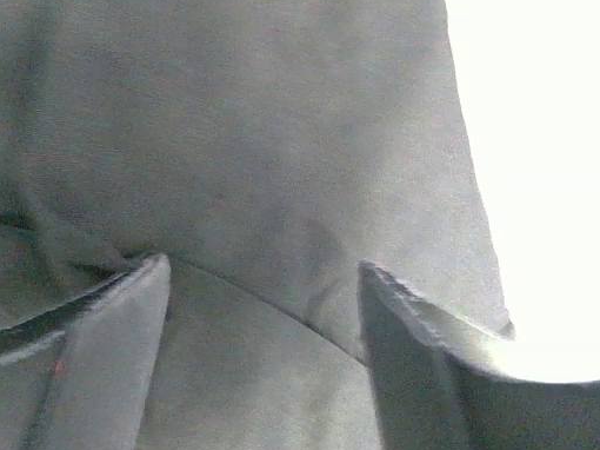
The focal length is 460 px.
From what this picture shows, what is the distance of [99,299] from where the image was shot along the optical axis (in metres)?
0.10

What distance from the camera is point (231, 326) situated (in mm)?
185

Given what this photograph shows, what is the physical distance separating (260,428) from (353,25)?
0.591 ft

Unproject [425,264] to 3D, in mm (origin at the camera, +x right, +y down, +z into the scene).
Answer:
(63, 20, 238)

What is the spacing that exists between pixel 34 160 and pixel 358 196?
4.76 inches

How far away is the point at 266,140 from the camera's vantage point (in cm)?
16.1

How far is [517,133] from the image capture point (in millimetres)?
235

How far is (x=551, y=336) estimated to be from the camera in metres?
0.35

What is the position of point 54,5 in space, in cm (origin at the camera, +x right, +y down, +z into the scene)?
(-6.3, -5.6, 11.3)

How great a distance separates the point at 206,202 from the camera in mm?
158

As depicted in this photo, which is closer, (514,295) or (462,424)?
(462,424)

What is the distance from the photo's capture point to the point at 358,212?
198 millimetres

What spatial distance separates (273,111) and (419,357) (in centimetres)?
10.1

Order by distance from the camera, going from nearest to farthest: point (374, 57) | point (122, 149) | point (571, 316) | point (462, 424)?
point (462, 424)
point (122, 149)
point (374, 57)
point (571, 316)

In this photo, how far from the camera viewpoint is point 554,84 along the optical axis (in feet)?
0.77

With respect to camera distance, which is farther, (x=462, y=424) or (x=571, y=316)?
(x=571, y=316)

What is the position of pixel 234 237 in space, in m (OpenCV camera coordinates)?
(-0.024, 0.004, 0.170)

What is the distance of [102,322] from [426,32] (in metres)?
0.16

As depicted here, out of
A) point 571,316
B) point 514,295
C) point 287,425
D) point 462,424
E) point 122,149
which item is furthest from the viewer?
point 571,316

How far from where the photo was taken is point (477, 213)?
244mm

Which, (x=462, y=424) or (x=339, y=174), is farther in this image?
(x=339, y=174)

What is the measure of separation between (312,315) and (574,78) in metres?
0.18
